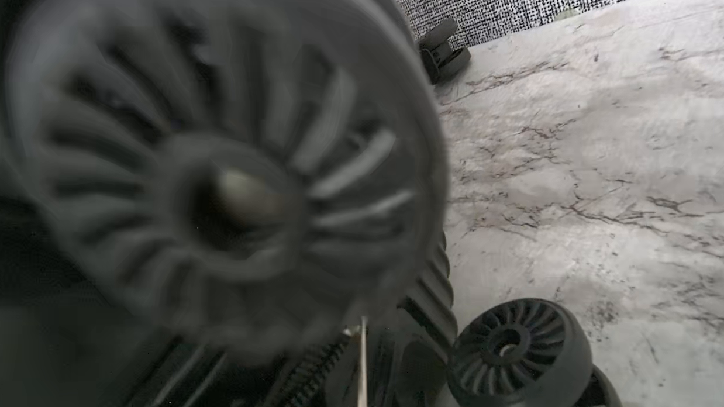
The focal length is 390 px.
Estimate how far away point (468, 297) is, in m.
0.23
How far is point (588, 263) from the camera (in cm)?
19.5
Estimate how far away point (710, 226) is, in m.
0.17
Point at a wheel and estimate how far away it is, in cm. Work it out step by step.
Position in the image: (519, 366)
Endpoints: (459, 403), (581, 329)
Span in pixels = √((581 − 459)² + (403 − 329)²) = 143 px
Physical span ≈ 4.6 cm
Distance = focal length × physical span / span in pixels = 390 × 4.6 / 143 = 12.5 cm
